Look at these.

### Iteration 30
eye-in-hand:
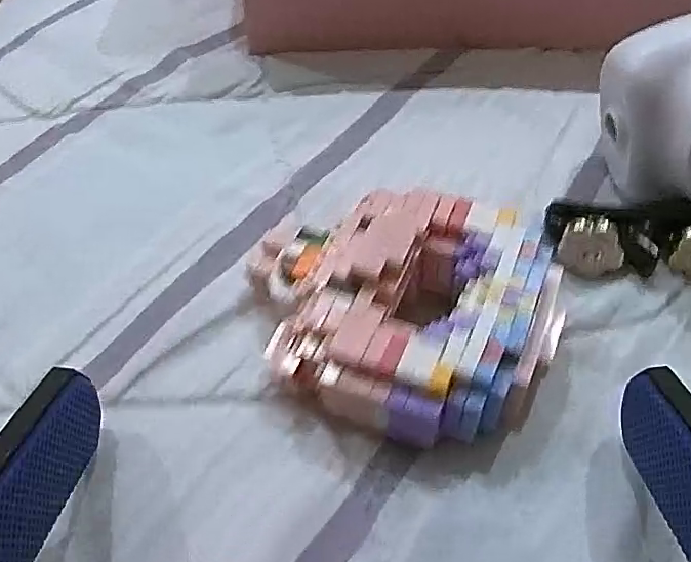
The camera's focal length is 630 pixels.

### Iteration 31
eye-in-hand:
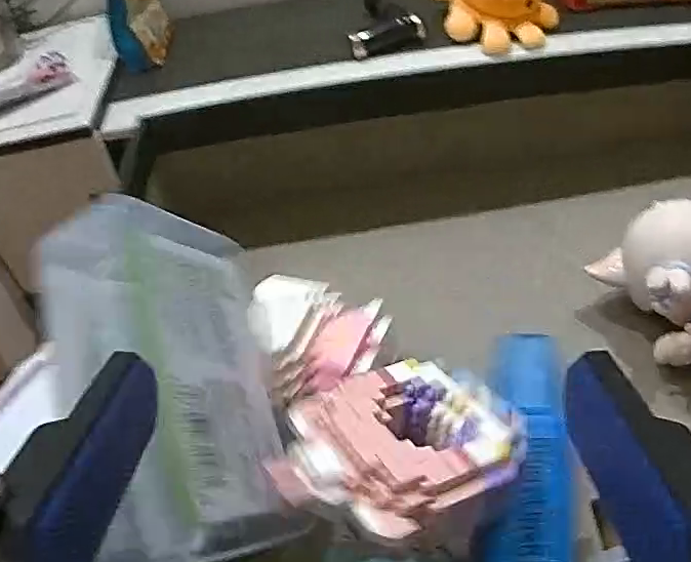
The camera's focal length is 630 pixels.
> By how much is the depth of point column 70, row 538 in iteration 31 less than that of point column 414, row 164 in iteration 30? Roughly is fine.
9 cm

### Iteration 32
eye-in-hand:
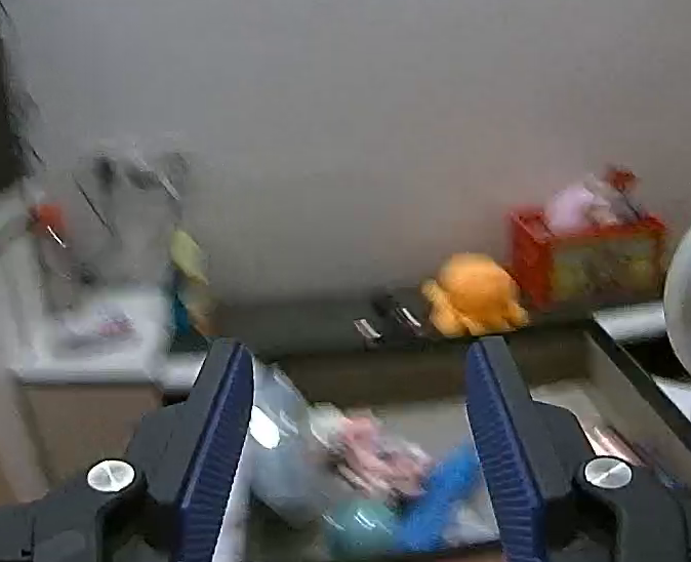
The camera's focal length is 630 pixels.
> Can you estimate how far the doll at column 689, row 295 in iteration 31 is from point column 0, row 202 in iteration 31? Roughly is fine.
104 cm
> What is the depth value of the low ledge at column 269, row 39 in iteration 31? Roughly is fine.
102 cm
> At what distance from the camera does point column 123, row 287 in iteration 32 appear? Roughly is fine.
148 cm
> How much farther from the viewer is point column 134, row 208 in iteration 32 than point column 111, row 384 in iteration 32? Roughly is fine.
26 cm
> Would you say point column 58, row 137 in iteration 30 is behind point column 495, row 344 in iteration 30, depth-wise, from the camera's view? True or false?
true
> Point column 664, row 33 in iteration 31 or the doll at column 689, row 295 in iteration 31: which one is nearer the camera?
the doll at column 689, row 295 in iteration 31
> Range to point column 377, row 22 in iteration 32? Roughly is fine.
131 cm
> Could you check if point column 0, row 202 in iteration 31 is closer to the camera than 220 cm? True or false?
true
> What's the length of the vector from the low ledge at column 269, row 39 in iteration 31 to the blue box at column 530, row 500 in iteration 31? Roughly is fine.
100 cm
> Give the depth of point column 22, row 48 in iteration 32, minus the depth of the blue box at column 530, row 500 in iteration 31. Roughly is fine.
112 cm
